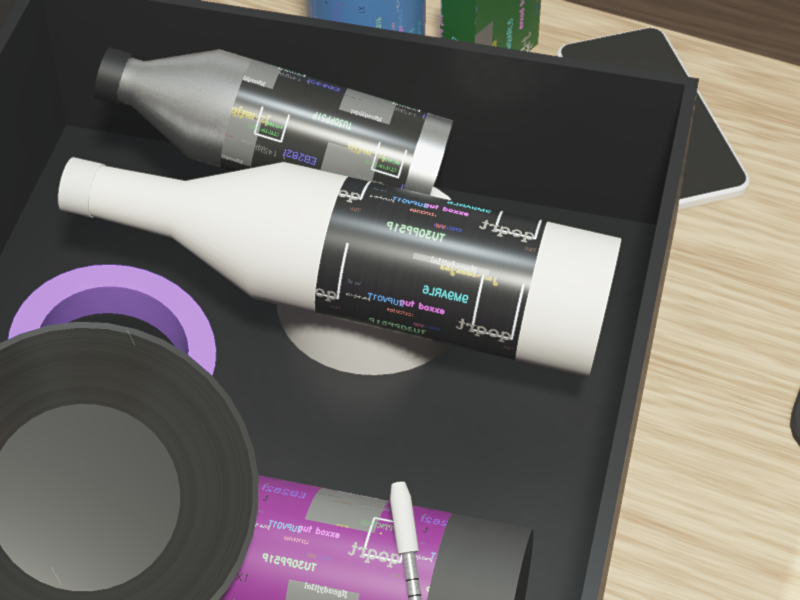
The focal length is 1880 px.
The picture puts the bottle at pixel (375, 255) at a depth of 97.9 cm.
Depth-wise, of the plug at pixel (406, 536) and pixel (120, 191), the nearer is the plug at pixel (406, 536).
Pixel (426, 556) and pixel (615, 48) differ in depth, and the closer of them is pixel (426, 556).
The depth of pixel (556, 435) is 104.7 cm.
The z-distance from the camera to pixel (538, 24) is 124.8 cm.
